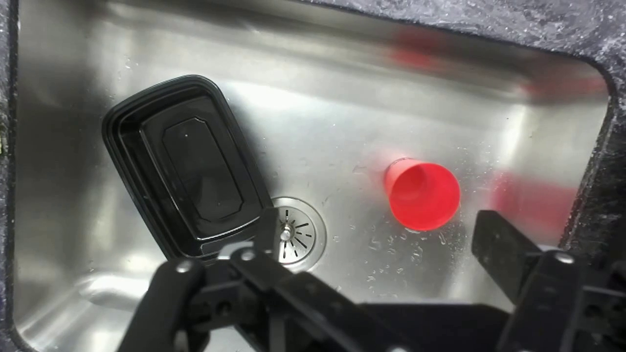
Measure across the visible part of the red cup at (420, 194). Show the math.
True span ≈ 7.5 cm
Opposite edges: (413, 230), (427, 162)
Span in pixels = sqrt((427 - 413)^2 + (230 - 162)^2) = 69 px
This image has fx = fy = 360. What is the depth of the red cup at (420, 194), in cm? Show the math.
Depth = focal length * true span / span in pixels = 360 * 7.5 / 69 = 39.1 cm
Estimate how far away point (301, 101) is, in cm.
43.9
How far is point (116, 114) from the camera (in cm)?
40.6
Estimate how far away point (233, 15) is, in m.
0.405
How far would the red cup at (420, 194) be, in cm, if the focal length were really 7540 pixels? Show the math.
Depth = focal length * true span / span in pixels = 7540 * 7.5 / 69 = 819.6 cm
